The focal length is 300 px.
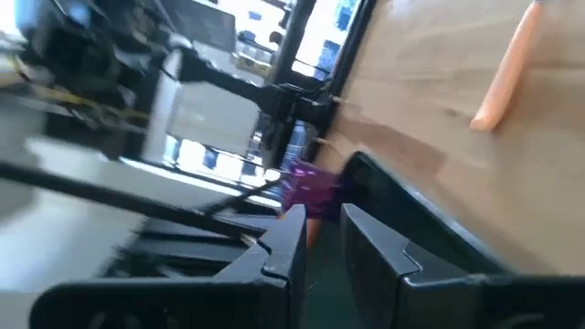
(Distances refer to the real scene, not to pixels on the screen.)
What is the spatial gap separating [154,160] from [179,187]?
480mm

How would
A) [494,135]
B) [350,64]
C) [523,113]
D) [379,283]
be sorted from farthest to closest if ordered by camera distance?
[350,64], [494,135], [523,113], [379,283]

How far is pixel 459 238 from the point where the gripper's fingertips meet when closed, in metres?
0.175

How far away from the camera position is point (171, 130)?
3.169 meters

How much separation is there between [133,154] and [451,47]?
11.980 feet

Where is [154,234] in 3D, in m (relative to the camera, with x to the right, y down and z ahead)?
(-1.331, 0.637, 2.755)

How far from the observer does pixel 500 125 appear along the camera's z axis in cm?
25.2

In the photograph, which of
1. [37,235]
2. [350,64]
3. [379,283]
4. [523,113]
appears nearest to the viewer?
[379,283]

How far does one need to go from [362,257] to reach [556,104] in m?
0.223

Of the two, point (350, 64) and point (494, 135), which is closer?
point (494, 135)

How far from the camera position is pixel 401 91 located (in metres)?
0.436

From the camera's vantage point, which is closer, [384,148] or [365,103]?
[384,148]

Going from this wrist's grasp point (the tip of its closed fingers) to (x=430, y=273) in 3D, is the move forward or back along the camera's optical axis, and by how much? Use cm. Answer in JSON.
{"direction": "back", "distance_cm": 4.9}

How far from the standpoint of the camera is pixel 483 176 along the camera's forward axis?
254 millimetres

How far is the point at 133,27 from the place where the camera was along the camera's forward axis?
0.427 meters

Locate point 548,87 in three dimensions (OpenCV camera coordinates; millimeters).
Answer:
(189, -59, 220)

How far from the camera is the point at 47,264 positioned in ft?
7.899

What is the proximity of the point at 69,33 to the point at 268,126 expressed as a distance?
774mm

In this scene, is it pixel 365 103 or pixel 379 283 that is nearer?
pixel 379 283

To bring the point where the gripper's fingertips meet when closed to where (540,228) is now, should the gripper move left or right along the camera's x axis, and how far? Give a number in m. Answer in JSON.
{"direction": "right", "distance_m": 0.153}

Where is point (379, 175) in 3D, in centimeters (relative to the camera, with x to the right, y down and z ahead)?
(11.6, 1.4, 41.7)

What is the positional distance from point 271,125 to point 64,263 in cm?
248.8

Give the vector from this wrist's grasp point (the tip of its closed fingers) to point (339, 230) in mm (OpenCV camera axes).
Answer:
(60, 89, 384)

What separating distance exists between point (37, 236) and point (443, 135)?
3.321 metres

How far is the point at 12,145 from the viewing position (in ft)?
9.854

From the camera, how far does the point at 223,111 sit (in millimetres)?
3095

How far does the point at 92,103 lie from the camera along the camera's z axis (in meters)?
0.400
